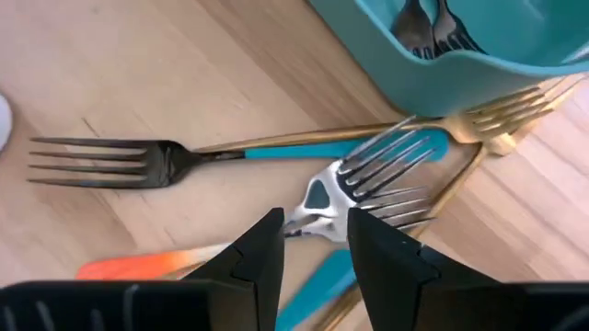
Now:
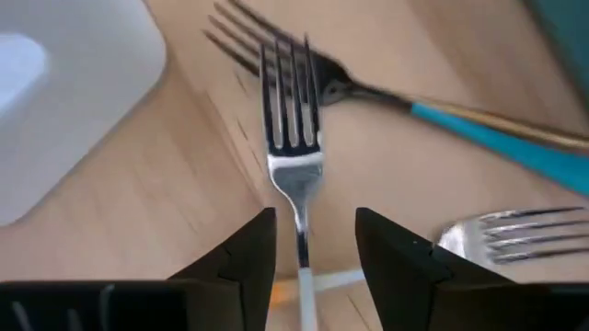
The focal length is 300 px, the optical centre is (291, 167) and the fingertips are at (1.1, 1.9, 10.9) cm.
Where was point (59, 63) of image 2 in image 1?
out of view
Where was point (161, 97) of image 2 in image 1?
[11, 152]
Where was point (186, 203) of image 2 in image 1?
[56, 246]
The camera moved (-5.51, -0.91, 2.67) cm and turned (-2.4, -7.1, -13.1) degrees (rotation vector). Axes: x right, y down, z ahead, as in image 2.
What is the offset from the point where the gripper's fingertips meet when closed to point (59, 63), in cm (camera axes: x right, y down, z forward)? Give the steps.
In image 1: out of view, so can't triangulate
Estimated depth ~ 14.2 cm
Right of the camera ~ -11.2 cm
Down from the camera ~ -5.0 cm
From the fingertips = (right, down, depth) - fingertips = (-11.2, -5.0, 14.2) - (1.1, 1.9, 10.9) = (-12.3, -6.9, 3.3) cm
Between the fingers? no
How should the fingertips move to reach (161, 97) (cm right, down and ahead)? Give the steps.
In image 1: (11, 152)
Lens distortion: small
With the camera's turn undone = (11, 152) rotated by (2.4, 7.1, 13.1) degrees = (82, 88)
Shift in x = 82 - 161 = -79 px
Pixels from centre = 82 - 291 = -209 px
Depth = (focal length * move right - pixels from centre * move ahead) / shift = (300 * (-5.51) - (-209) * 2.67) / (-79) = (-1653 - (-558.03)) / (-79) = -1094.97 / (-79) = 13.9 cm
Right of the camera = (x - centre x) * depth / focal length = (161 - 291) * 13.9 / 300 = -6.0 cm
Down from the camera = (y - centre y) * depth / focal length = (97 - 167) * 13.9 / 300 = -3.2 cm
From the fingertips = (right, down, depth) - fingertips = (-6.0, -3.2, 13.9) - (1.1, 1.9, 10.9) = (-7.1, -5.1, 3.0) cm
Between the fingers? no
